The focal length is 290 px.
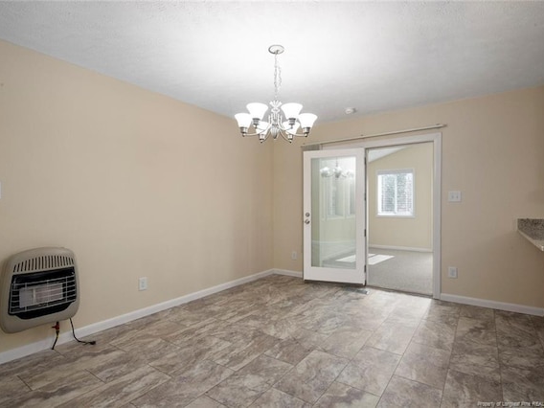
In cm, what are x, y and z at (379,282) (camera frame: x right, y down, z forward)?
(160, 116, 434)

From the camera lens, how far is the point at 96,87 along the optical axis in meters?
2.70

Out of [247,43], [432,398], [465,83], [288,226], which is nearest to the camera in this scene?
[432,398]

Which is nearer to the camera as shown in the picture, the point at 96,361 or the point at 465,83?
the point at 96,361

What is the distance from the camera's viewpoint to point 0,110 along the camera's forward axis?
2.18m

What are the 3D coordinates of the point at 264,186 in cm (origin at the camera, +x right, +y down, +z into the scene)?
(-11, -29, 474)

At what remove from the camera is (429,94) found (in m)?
3.25

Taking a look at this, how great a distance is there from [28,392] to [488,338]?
3.47 metres

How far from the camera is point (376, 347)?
2.39m

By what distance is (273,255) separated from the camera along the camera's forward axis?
16.1 feet

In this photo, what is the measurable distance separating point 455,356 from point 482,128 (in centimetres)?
251

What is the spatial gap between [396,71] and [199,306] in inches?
125

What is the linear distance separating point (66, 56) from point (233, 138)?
2084mm

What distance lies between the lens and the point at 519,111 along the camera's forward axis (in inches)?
123

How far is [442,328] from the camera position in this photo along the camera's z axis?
275 centimetres

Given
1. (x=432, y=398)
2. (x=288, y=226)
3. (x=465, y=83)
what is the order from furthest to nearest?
(x=288, y=226)
(x=465, y=83)
(x=432, y=398)

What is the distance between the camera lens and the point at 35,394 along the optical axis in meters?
1.82

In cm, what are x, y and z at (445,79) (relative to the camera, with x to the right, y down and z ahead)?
(171, -122, 287)

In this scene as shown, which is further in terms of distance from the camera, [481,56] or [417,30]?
[481,56]

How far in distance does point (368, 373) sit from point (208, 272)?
2320 millimetres

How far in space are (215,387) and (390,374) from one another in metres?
1.18

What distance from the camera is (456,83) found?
9.72 feet

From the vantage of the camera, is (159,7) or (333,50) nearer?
(159,7)
